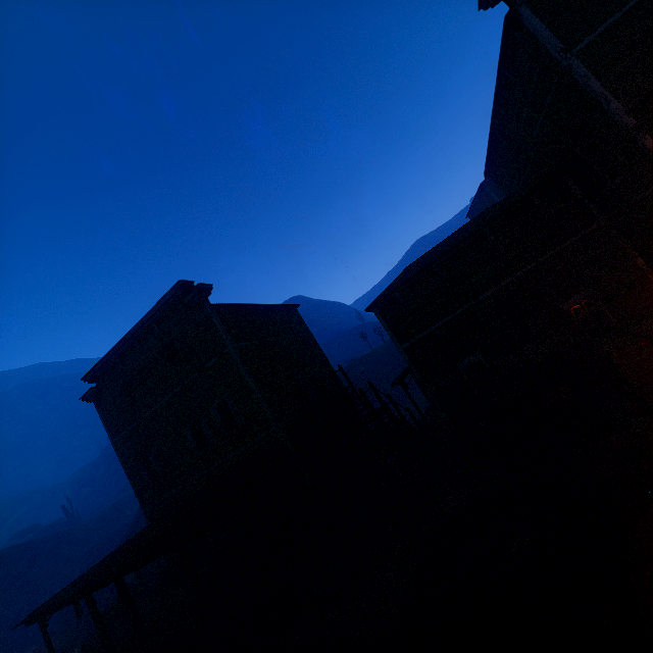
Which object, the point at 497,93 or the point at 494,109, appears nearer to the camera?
the point at 497,93

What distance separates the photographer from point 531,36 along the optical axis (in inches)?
355

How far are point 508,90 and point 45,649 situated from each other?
4517 centimetres

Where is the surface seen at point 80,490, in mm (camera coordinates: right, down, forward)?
(-50894, 33824, 67438)

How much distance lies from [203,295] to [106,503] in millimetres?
69469

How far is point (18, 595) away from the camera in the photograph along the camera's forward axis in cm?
3456

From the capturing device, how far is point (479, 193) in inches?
1216

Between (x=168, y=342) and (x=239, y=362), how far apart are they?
4252 millimetres

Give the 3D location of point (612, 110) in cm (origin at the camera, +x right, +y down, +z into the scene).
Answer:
(715, -539, 816)

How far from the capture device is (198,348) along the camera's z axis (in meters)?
15.1

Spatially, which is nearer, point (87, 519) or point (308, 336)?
point (308, 336)

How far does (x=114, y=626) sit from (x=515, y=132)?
2888 cm

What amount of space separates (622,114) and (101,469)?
291ft

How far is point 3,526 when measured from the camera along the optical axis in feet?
213

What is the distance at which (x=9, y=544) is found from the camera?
54750mm

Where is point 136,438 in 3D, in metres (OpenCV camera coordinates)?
(-9.99, 5.87, 17.14)

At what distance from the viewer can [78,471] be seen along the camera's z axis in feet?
237

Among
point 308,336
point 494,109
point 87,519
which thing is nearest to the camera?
point 494,109

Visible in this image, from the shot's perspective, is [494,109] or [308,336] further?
[308,336]

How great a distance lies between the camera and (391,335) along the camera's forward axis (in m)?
13.5

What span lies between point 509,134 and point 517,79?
342 cm

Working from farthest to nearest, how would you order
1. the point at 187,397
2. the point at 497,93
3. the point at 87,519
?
the point at 87,519
the point at 187,397
the point at 497,93

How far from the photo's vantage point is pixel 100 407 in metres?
18.2
